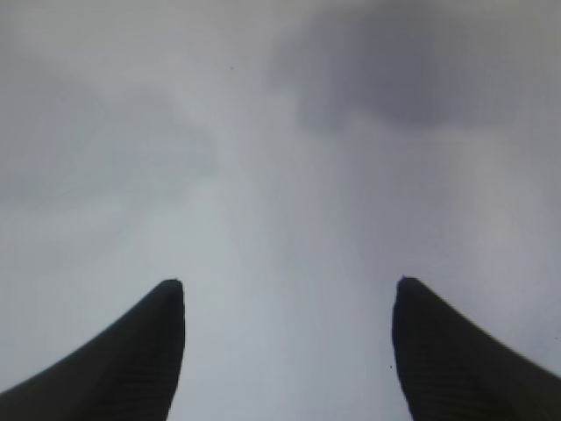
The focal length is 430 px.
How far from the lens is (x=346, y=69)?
23.8 centimetres

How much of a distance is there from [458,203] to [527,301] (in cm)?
7.3

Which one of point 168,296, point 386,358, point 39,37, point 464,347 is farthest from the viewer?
point 386,358

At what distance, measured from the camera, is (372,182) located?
0.808ft

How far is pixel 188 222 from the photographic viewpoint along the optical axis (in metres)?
0.248

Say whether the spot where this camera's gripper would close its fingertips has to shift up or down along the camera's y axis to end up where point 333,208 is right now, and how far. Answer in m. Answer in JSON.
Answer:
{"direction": "up", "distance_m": 0.025}

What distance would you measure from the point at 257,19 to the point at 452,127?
12.3cm

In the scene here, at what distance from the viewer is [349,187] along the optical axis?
24.6 cm

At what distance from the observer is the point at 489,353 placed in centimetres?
8.1

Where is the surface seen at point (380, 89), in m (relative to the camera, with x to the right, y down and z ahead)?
(0.056, -0.059, 0.239)

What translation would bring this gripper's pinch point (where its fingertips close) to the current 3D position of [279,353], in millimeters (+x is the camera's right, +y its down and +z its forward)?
(-3, 62, 138)

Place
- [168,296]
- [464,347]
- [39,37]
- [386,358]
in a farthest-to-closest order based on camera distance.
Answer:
[386,358] → [39,37] → [168,296] → [464,347]

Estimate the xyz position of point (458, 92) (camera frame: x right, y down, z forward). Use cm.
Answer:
(9.8, -5.7, 24.0)

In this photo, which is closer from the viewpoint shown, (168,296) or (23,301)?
(168,296)

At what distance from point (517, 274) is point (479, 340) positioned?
197 millimetres

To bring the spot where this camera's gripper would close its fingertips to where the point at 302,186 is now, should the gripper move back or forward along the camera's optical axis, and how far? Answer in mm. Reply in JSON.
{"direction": "forward", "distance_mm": 125}

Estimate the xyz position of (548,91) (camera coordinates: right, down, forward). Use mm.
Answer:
(148, -58, 241)

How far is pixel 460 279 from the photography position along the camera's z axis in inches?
10.02

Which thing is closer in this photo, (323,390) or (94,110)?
(94,110)

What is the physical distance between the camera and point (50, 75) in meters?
0.236

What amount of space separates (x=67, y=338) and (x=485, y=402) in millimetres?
249

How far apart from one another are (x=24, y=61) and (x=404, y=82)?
20.7cm

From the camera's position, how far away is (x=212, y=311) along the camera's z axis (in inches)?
10.04

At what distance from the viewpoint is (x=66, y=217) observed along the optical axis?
24.6cm

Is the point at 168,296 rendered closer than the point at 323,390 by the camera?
Yes

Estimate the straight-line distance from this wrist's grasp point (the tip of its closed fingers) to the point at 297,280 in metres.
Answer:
0.134
